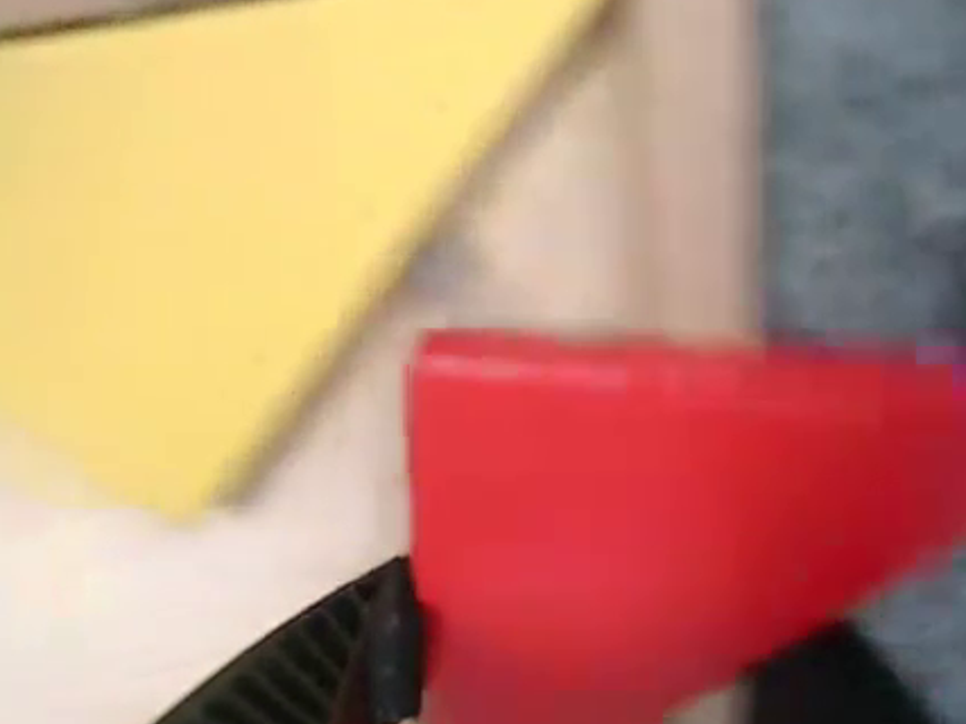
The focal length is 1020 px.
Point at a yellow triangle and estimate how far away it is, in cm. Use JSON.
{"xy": [145, 234], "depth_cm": 9.2}
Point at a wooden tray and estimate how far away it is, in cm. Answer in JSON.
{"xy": [686, 166], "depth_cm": 9.7}
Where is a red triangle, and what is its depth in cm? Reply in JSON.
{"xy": [663, 550], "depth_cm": 11.1}
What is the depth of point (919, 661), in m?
0.13
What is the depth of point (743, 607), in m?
0.11
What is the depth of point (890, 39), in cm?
9.3
